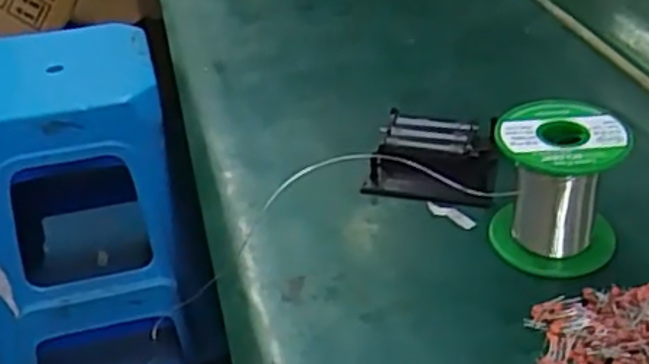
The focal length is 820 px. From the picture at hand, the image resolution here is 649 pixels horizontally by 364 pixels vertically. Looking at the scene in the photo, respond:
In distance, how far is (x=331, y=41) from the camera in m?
0.697

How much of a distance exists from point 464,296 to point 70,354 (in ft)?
3.384

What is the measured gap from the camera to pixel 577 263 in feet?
1.465

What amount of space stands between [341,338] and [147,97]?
877 mm

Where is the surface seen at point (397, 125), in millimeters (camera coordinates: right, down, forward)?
(49, -38, 546)

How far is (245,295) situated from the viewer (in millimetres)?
446

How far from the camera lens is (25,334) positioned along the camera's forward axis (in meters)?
1.305

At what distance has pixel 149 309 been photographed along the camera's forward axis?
1.306 metres

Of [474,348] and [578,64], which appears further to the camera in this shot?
[578,64]

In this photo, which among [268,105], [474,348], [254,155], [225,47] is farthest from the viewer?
[225,47]

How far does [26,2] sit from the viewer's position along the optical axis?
1726 mm

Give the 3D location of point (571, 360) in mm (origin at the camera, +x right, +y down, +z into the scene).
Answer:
(118, 85, 389)

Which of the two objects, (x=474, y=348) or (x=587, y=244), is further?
(x=587, y=244)

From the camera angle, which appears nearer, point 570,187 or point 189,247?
point 570,187

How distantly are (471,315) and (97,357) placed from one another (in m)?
1.027

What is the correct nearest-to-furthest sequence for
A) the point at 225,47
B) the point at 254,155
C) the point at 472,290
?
the point at 472,290
the point at 254,155
the point at 225,47

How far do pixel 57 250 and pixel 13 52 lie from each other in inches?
20.61

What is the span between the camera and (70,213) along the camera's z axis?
1619 millimetres

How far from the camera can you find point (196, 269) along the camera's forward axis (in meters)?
1.291

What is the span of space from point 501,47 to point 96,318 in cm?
86.7

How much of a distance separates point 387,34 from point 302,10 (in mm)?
96

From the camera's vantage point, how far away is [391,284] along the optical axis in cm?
45.2

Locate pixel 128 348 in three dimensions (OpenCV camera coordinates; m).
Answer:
(-0.317, 0.269, 1.328)
